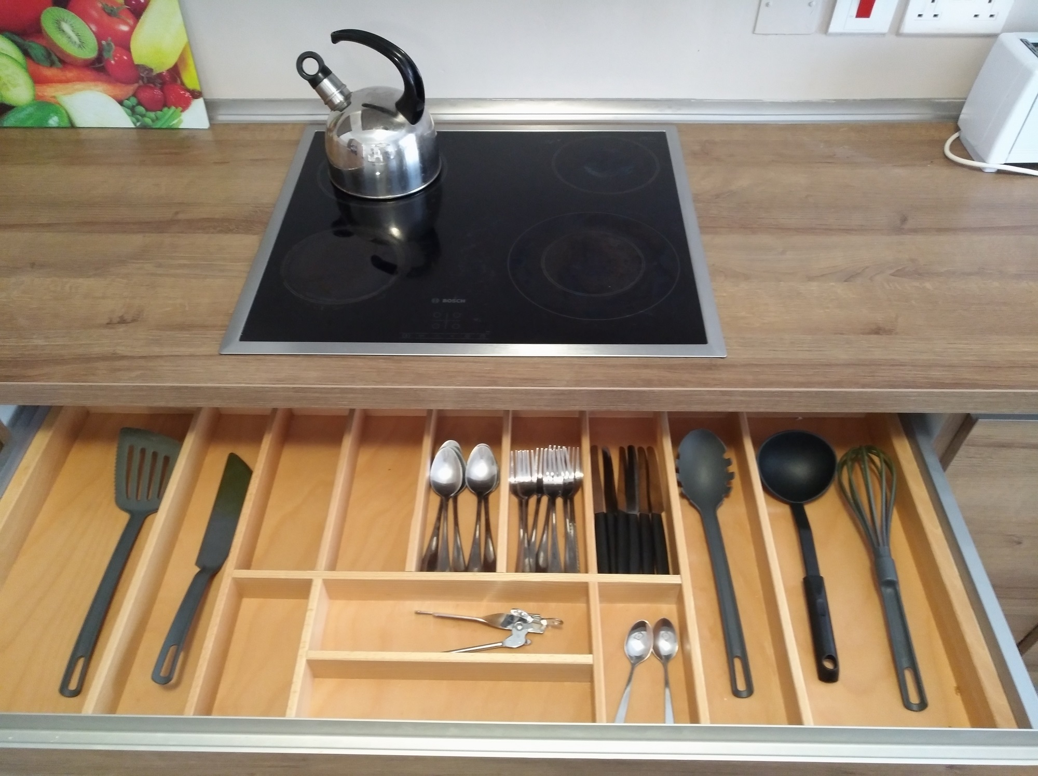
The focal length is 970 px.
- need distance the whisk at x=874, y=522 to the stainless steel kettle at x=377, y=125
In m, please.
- 0.762 metres
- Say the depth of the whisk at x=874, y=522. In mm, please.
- 1142 millimetres
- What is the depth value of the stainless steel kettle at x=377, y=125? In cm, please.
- 117.7 centimetres
